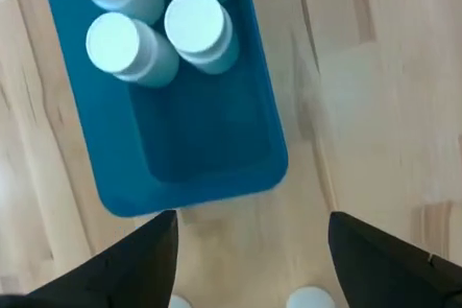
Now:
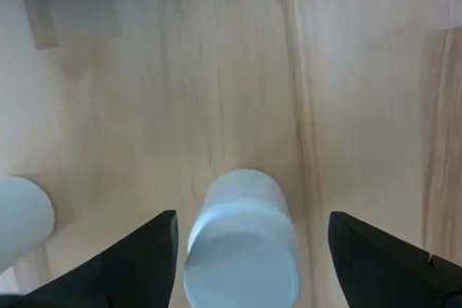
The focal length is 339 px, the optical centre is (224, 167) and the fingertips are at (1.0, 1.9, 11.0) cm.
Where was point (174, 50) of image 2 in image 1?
[264, 224]
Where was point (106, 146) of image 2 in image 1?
[225, 275]
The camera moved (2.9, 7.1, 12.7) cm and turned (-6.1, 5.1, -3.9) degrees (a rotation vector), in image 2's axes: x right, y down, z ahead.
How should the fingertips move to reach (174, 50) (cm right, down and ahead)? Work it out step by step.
In image 1: (264, 224)
Lens distortion: small
Without the rotation = (264, 224) rotated by (6.1, -5.1, 3.9) degrees = (231, 189)
Parallax in y = 189 - 50 = 139 px
Pixels from centre = 189 - 167 = 22 px
Depth = (focal length * move down - pixels from centre * move ahead) / parallax = (339 * 7.1 - 22 * 12.7) / 139 = (2406.9 - 279.4) / 139 = 2127.5 / 139 = 15.3 cm
Right of the camera = (x - centre x) * depth / focal length = (174 - 224) * 15.3 / 339 = -2.3 cm
Down from the camera = (y - centre y) * depth / focal length = (50 - 167) * 15.3 / 339 = -5.3 cm
Offset = (right, down, depth) - fingertips = (-2.3, -5.3, 15.3) - (1.0, 1.9, 11.0) = (-3.3, -7.2, 4.3) cm
Would closing now pinch that exact spot? no
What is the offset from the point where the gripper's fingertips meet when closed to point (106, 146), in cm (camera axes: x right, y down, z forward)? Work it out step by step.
In image 1: (225, 275)
Lens distortion: small
Without the rotation = (225, 275) rotated by (6.1, -5.1, 3.9) degrees = (189, 236)
Parallax in y = 236 - 146 = 90 px
Pixels from centre = 236 - 167 = 69 px
Depth = (focal length * move down - pixels from centre * move ahead) / parallax = (339 * 7.1 - 69 * 12.7) / 90 = (2406.9 - 876.3) / 90 = 1530.6 / 90 = 17.0 cm
Right of the camera = (x - centre x) * depth / focal length = (106 - 224) * 17.0 / 339 = -5.9 cm
Down from the camera = (y - centre y) * depth / focal length = (146 - 167) * 17.0 / 339 = -1.1 cm
Offset = (right, down, depth) - fingertips = (-5.9, -1.1, 17.0) - (1.0, 1.9, 11.0) = (-6.9, -3.0, 6.0) cm
Would closing now pinch that exact spot? no
